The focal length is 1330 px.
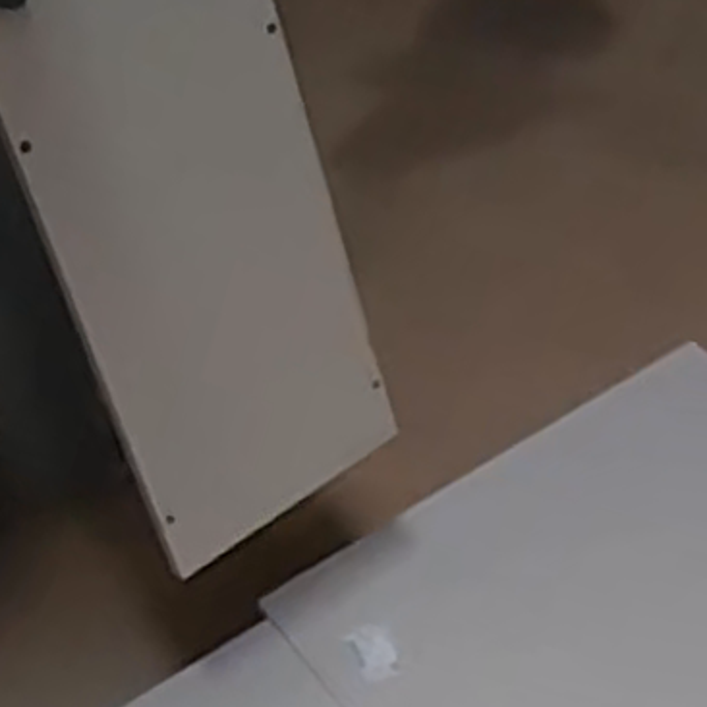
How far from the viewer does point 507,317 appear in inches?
75.57

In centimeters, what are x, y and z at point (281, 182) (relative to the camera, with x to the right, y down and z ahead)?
(-6.3, -14.8, 114.8)

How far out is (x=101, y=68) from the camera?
101.6 centimetres

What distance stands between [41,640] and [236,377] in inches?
24.96

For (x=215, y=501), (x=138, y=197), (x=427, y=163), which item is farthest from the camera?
(x=427, y=163)

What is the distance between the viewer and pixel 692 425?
5.098 feet

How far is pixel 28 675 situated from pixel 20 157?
848mm

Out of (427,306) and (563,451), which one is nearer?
(563,451)

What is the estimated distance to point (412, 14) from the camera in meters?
2.441

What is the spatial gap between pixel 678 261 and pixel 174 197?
109.2cm

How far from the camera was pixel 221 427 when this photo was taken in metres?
1.171

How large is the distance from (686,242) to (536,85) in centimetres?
46.6

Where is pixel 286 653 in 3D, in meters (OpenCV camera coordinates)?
(-0.065, 0.289, 1.291)

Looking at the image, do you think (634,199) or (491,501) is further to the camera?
(634,199)

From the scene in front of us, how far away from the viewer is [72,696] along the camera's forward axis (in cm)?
164.8

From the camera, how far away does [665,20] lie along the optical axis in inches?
98.95

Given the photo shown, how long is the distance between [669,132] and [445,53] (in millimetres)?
425

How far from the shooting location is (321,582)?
141.8 centimetres

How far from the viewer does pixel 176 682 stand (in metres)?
1.290

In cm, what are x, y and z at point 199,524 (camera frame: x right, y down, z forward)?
(-13.6, 15.1, 117.5)

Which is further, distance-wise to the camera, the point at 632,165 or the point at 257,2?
the point at 632,165

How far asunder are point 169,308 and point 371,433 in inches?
10.82

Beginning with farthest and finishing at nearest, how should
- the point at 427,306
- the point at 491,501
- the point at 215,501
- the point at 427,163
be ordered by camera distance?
the point at 427,163
the point at 427,306
the point at 491,501
the point at 215,501
